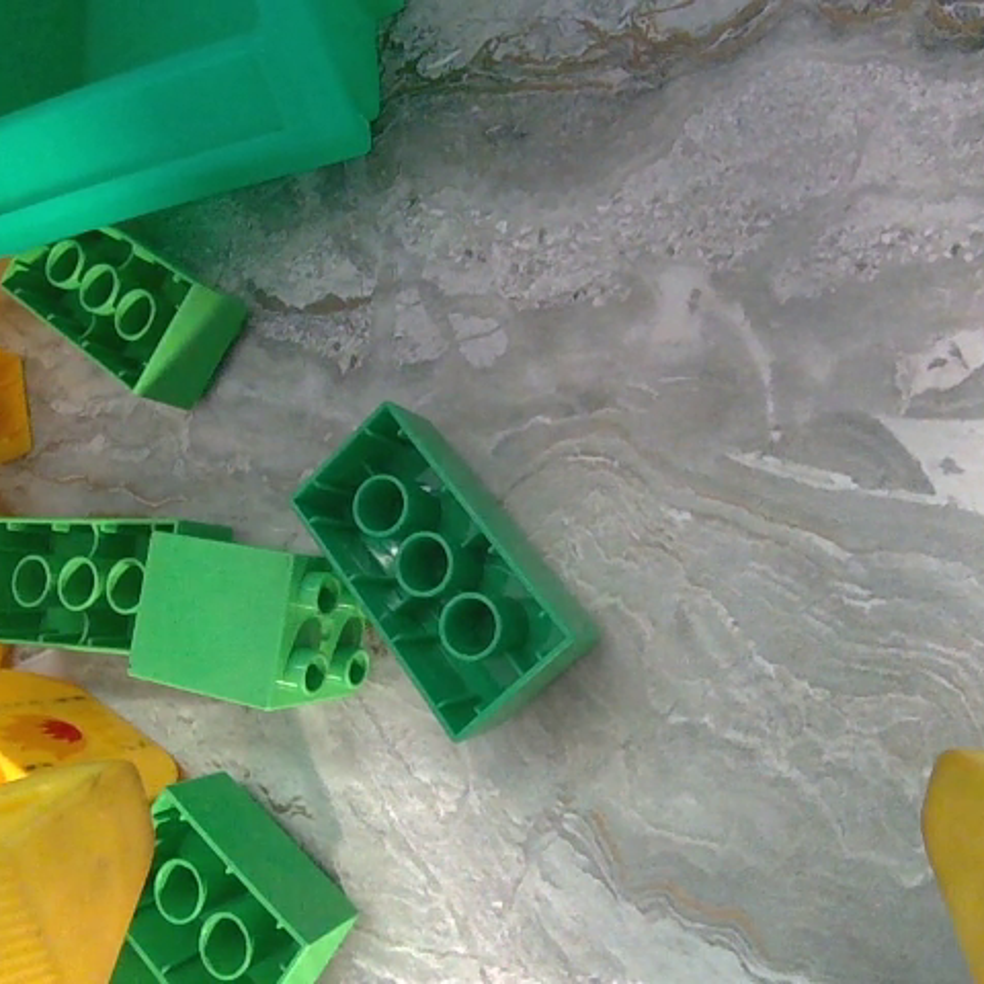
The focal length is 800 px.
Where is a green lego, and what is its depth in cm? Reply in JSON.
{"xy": [251, 626], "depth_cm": 16.2}
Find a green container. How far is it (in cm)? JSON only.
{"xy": [46, 121], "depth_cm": 18.4}
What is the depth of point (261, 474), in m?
0.20
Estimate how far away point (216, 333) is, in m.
0.20
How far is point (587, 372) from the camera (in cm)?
17.8
